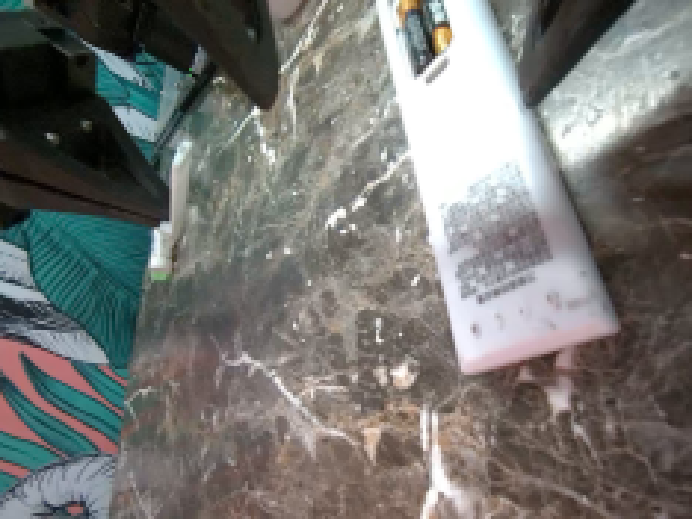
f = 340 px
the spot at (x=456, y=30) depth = 13.3 cm
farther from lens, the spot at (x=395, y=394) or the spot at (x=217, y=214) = The spot at (x=217, y=214)
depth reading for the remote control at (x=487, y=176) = 11.1 cm
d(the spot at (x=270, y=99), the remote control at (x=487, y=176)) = 7.0 cm
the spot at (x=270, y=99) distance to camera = 9.9 cm
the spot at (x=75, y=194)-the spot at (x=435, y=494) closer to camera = The spot at (x=435, y=494)
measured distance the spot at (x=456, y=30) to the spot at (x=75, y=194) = 21.9 cm
